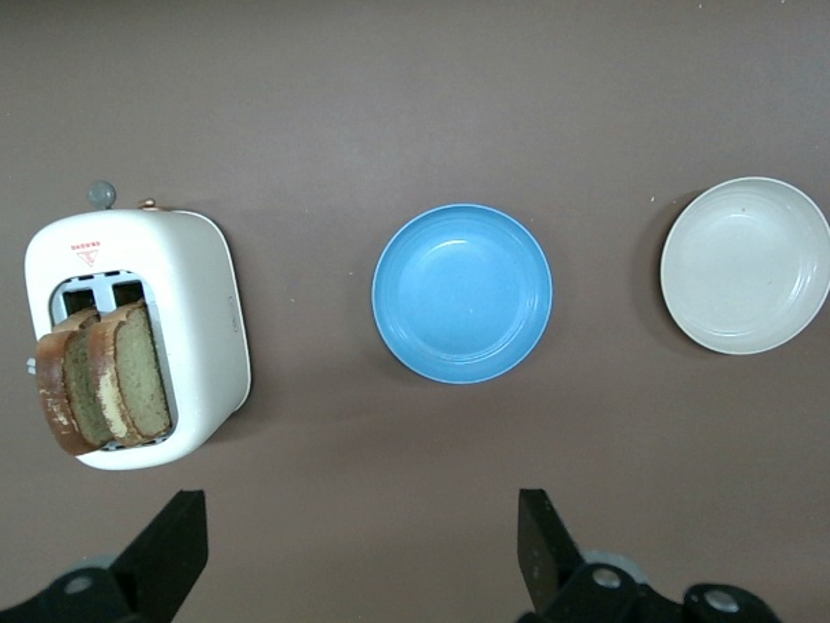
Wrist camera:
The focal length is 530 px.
<question>With respect to the toaster, does a rightward slide of the gripper in the camera image move it away from it or toward it?</question>
<answer>away from it</answer>
<question>Which side should I shove the toaster from, left or right, so it slides out of the frame across the closer side edge?</question>
<answer>right</answer>
